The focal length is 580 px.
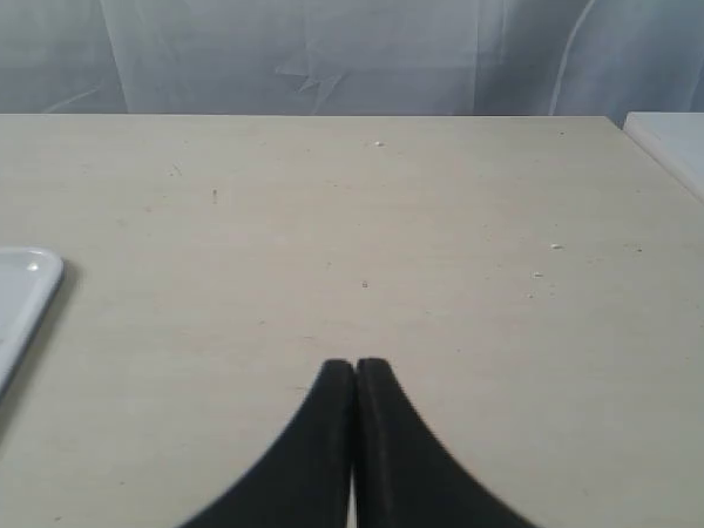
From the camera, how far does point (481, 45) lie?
0.76 m

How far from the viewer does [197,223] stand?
48.6 centimetres

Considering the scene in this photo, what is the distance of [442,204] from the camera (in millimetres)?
521

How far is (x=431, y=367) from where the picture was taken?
1.180 ft

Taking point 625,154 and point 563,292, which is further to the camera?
point 625,154

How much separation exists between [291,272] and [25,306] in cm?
17.8

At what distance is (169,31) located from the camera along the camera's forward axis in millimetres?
736

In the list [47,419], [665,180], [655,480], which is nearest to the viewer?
[655,480]

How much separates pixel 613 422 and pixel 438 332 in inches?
4.50

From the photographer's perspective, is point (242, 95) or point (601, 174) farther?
point (242, 95)

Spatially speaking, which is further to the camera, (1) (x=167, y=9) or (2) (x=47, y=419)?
(1) (x=167, y=9)

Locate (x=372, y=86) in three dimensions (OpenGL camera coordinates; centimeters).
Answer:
(2.8, 24.3, -78.5)

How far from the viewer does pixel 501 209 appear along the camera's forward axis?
51.6 cm

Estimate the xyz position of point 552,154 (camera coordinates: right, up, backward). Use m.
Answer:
(0.213, 0.117, -0.613)

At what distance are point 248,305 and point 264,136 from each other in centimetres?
28.3

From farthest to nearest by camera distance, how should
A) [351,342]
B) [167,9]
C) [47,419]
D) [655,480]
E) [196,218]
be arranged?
[167,9]
[196,218]
[351,342]
[47,419]
[655,480]

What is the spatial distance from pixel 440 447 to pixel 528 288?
0.36 metres

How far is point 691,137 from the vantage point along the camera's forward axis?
634 millimetres

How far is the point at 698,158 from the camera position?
594 mm

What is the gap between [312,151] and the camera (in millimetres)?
603

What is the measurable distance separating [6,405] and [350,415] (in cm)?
31.0

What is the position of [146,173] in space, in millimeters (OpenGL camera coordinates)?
(-196, 87, -554)

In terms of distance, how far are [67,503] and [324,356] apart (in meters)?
0.15
